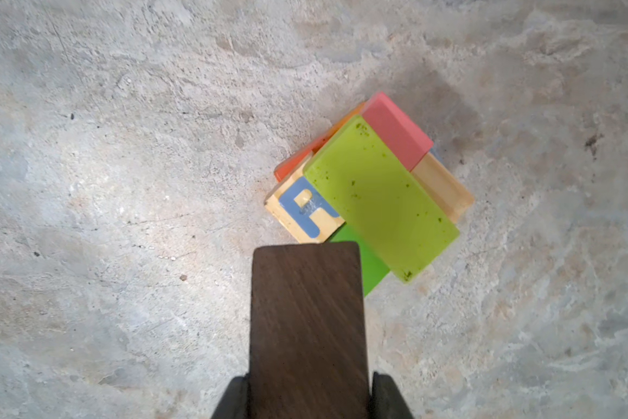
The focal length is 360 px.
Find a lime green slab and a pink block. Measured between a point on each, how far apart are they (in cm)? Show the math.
Lime green slab: at (356, 172), depth ≈ 14.3 cm
Pink block: at (407, 141), depth ≈ 15.1 cm
Gap in the image plane ≈ 2.6 cm
Depth gap = 15.1 - 14.3 = 0.8 cm
Straight-line distance = √(gap in the image plane² + depth gap²) = √(2.6² + 0.8²) = 2.7 cm
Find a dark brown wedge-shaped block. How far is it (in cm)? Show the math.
Pixel: (309, 380)
Edge pixels: (249, 367), (367, 365)
Apparent size = √((367 - 249)² + (367 - 365)²) = 118 px
Actual size ≈ 3.1 cm
Depth = focal length · actual size / apparent size = 360 · 3.1 / 118 = 9.5 cm
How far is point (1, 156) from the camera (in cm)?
19.3
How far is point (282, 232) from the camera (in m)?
0.206
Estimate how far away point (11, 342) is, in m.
0.220
